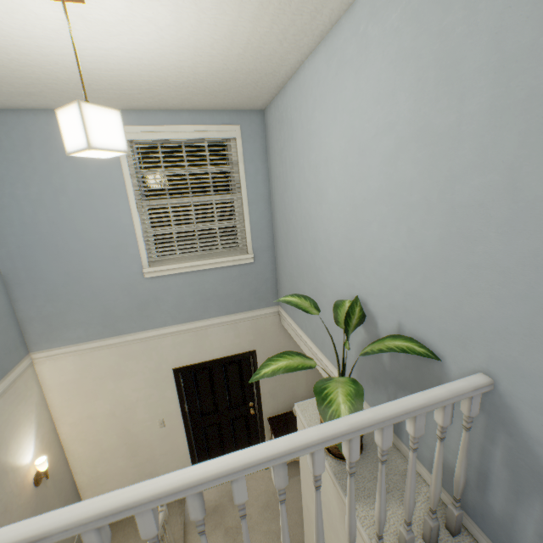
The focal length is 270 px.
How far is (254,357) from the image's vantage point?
3.83 m

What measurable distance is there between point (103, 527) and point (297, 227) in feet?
7.79

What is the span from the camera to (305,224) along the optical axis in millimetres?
2486

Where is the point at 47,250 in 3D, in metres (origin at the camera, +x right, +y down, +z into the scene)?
(-2.35, -0.22, 2.85)

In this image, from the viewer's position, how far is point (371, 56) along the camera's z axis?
138cm

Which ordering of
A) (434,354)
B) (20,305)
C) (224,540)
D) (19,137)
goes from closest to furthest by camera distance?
1. (434,354)
2. (19,137)
3. (20,305)
4. (224,540)

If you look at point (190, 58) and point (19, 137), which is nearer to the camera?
point (190, 58)

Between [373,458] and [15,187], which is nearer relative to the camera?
[373,458]

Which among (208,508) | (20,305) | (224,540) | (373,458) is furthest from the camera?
(208,508)

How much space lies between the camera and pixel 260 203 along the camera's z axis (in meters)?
3.37

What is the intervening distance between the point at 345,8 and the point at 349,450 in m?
2.13

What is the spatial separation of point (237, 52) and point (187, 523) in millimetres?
5367

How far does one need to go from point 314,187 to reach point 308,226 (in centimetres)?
37

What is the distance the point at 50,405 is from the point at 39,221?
7.08 ft

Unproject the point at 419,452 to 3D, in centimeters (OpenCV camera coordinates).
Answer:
(81, 99, 148)

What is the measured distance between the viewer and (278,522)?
365 centimetres

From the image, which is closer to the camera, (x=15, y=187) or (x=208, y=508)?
(x=15, y=187)

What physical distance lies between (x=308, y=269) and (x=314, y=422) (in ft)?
4.18

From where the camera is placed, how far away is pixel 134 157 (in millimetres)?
2973

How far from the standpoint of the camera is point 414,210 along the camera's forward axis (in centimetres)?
127

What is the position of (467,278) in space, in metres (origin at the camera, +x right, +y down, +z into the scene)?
(0.77, 0.03, 1.07)

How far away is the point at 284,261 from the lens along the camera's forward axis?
3248 millimetres

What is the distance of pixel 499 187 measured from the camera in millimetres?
911
